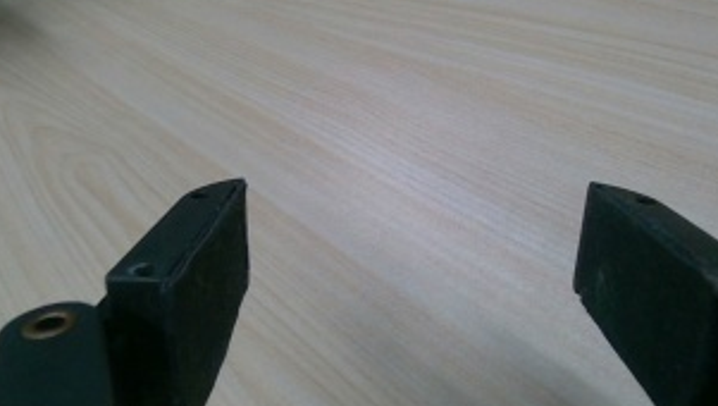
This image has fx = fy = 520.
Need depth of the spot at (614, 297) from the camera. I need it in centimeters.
About 8.6 cm from the camera.
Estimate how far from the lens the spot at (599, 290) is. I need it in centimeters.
Estimated at 9.0 cm.
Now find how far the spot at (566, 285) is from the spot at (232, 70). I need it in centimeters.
approx 17.0 cm
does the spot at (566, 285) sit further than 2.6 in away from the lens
yes
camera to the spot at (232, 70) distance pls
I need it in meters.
It's roughly 0.234 m from the lens.
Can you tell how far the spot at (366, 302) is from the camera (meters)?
It's about 0.147 m away.
